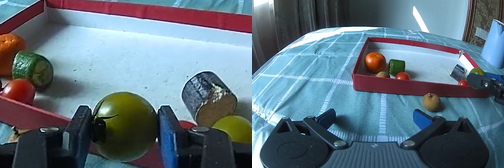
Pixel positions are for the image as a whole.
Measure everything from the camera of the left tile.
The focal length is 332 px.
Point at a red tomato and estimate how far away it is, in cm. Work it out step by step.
Position in the image: (18, 91)
Edge pixels: (5, 85), (35, 95)
Span in the image = √((35 - 5)² + (95 - 85)²) = 32 px
Real span ≈ 2.5 cm
Depth = focal length · real span / span in the image = 332 · 2.5 / 32 = 25.9 cm
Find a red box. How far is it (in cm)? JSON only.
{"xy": [170, 9], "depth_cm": 35.9}
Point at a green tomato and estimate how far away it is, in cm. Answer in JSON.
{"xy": [126, 126], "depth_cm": 12.3}
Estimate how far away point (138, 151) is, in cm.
12.5
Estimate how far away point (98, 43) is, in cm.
36.2
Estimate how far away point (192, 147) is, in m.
0.092
